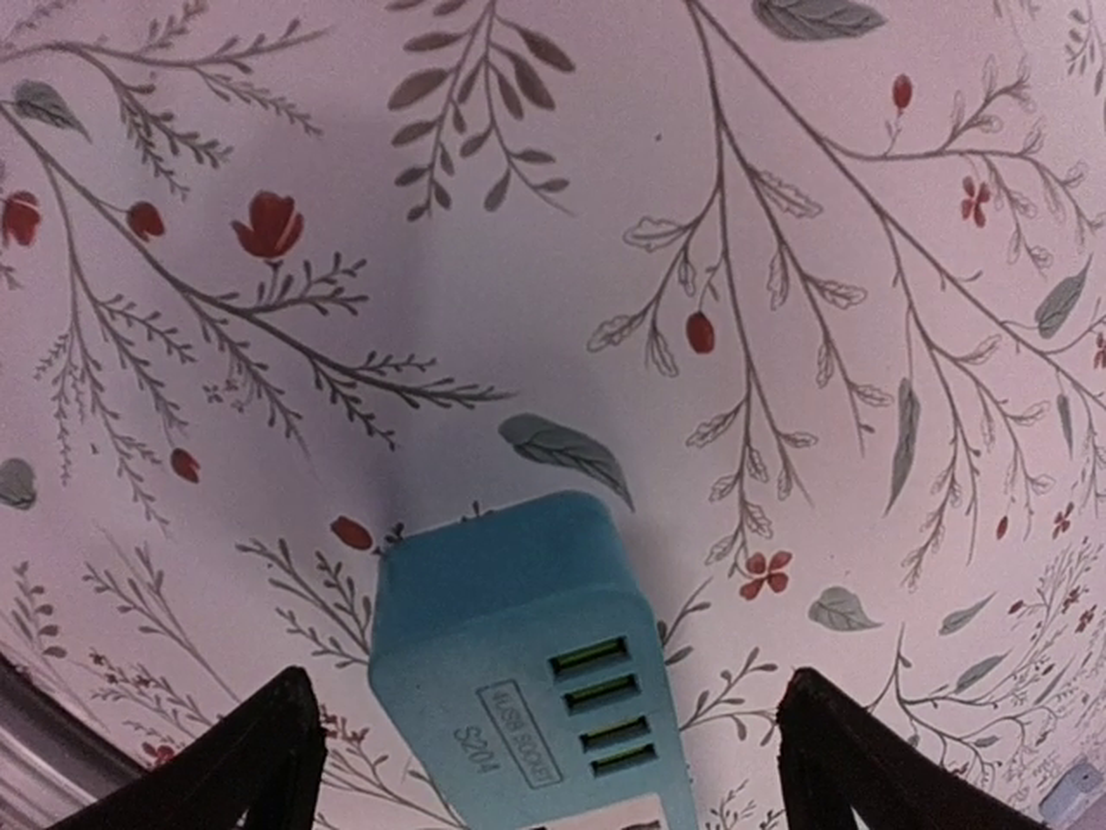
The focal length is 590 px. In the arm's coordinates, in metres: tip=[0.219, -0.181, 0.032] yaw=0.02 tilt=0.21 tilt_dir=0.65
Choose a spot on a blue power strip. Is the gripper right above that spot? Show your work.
Blue power strip: at (515, 664)
Where the gripper would land: (549, 706)
Error right in the picture ~ -0.006 m
Error up in the picture ~ 0.011 m
Picture right, in the arm's axes = (cos(yaw), sin(yaw)) = (cos(0.02), sin(0.02)) = (1.000, 0.020)
Picture up, in the arm's axes = (-sin(yaw), cos(yaw)) = (-0.020, 1.000)
Move = error right * picture right + error up * picture up = -0.006 * (1.000, 0.020) + 0.011 * (-0.020, 1.000) = (-0.006, 0.011) m
Target = tip + move = (0.219, -0.181) + (-0.006, 0.011) = (0.213, -0.170) m
Distance to move = sqrt((-0.006)**2 + 0.011**2) = 0.013 m
Lined up (within 0.02 m)? 0.013 < 0.02, so yes
